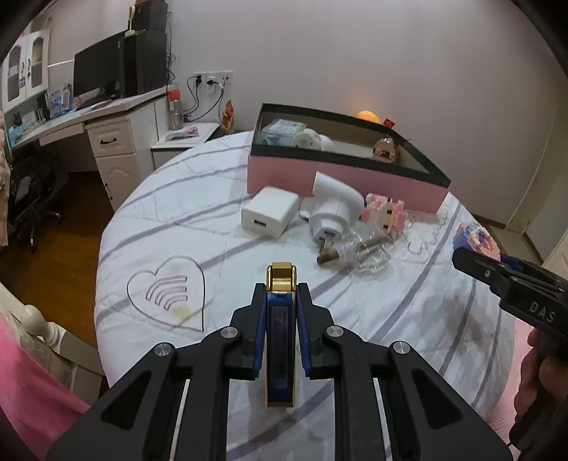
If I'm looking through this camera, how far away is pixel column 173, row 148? 972 mm
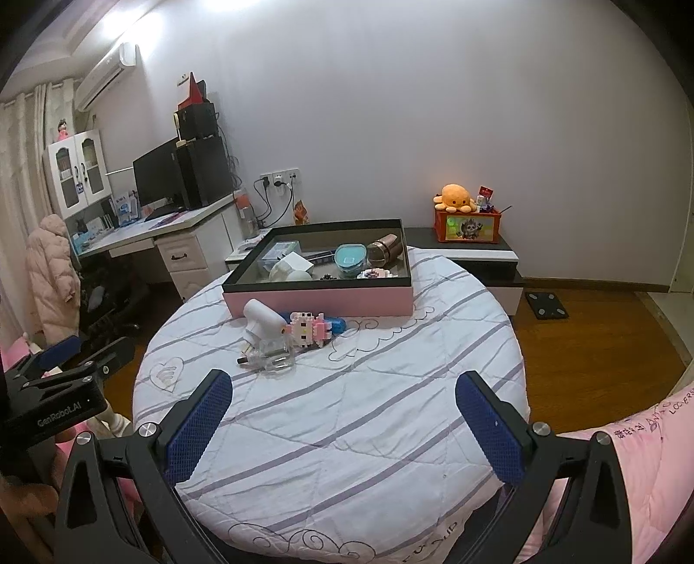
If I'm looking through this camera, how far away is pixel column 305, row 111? 1171 mm
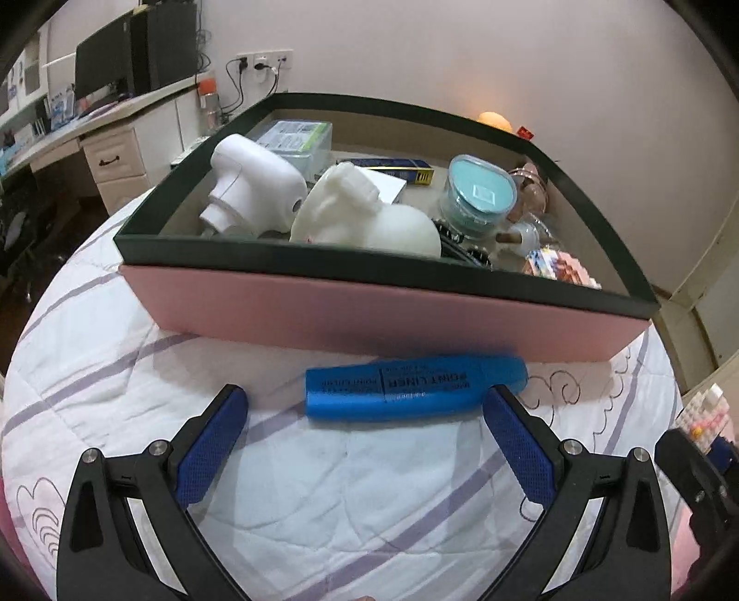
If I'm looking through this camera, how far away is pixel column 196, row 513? 72 mm
